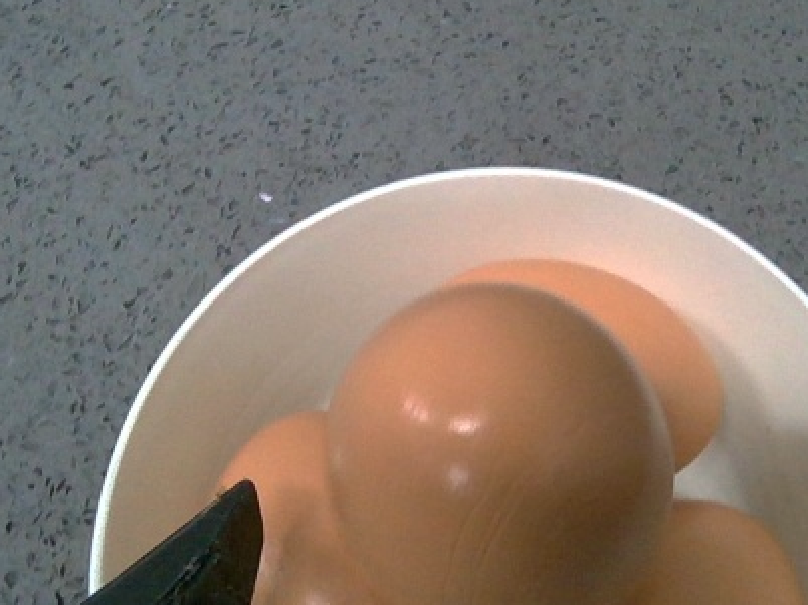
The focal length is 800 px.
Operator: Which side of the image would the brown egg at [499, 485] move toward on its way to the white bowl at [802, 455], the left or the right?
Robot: right
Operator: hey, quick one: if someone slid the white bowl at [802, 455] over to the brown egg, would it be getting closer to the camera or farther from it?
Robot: closer
